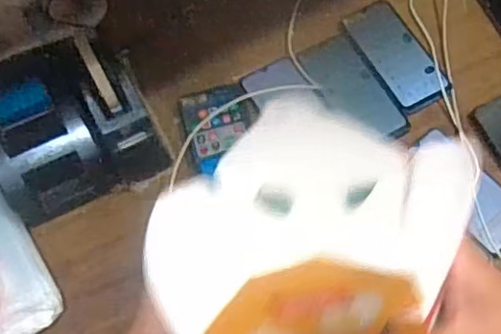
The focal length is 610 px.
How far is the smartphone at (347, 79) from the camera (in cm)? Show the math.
Opposite edges: (325, 41), (396, 137)
Actual size parallel to the image plane: about 14.6 cm
Size in pixels = sqrt((396 - 325)^2 + (137 - 41)^2) = 119 px
Distance from the camera = focal length * actual size / size in pixels = 610 * 14.6 / 119 = 74.8 cm
